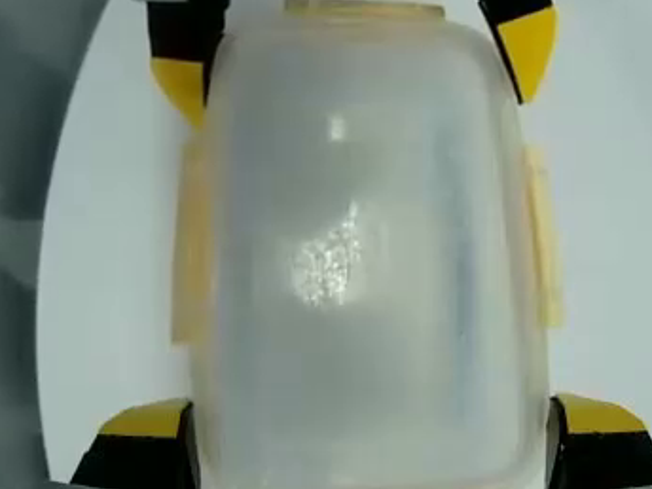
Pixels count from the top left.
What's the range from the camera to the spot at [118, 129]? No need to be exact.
20 cm
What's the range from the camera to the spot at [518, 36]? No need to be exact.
10 cm
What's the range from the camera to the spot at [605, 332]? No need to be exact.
18 cm
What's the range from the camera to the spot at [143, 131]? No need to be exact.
20 cm
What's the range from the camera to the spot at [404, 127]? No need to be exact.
16 cm
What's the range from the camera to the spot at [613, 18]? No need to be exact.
23 cm
